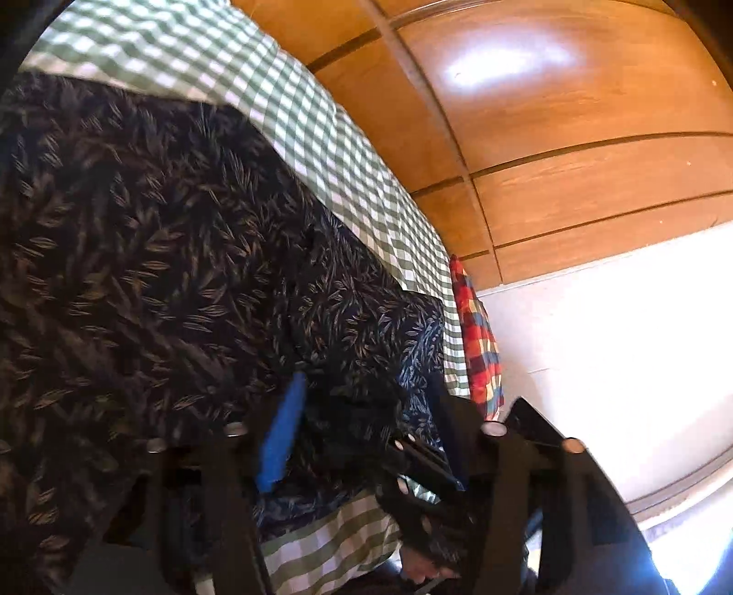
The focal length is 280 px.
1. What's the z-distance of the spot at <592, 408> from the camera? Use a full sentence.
Along the camera's viewing axis, the spot at <592, 408> is 1.004 meters out.
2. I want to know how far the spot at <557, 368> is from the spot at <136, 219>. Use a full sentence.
distance from the spot at <557, 368> to the spot at <136, 219> is roughly 1.461 meters
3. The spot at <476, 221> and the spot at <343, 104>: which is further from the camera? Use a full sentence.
Of the two, the spot at <476, 221> and the spot at <343, 104>, the farther is the spot at <476, 221>.
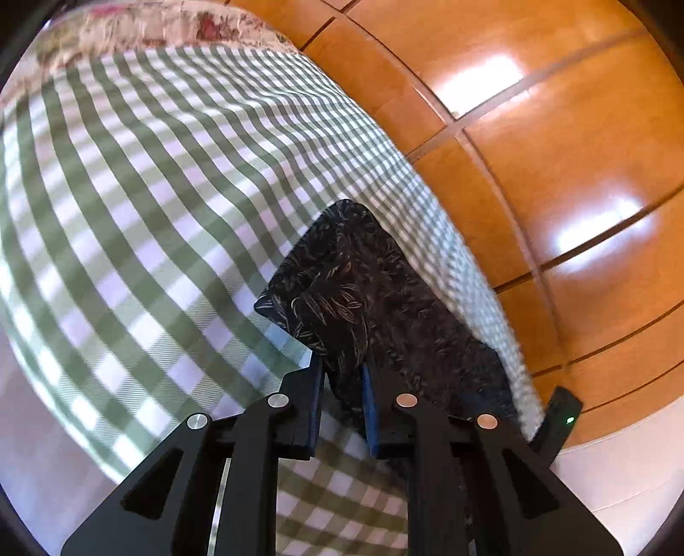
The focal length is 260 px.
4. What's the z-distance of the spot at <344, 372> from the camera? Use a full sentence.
Along the camera's viewing axis, the spot at <344, 372> is 0.121 meters out.
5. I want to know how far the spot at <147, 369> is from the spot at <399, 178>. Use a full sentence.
distance from the spot at <147, 369> to the spot at <399, 178> is roughly 0.423 meters
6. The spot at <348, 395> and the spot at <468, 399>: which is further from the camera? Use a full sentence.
Of the two, the spot at <348, 395> and the spot at <468, 399>, the farther is the spot at <468, 399>.
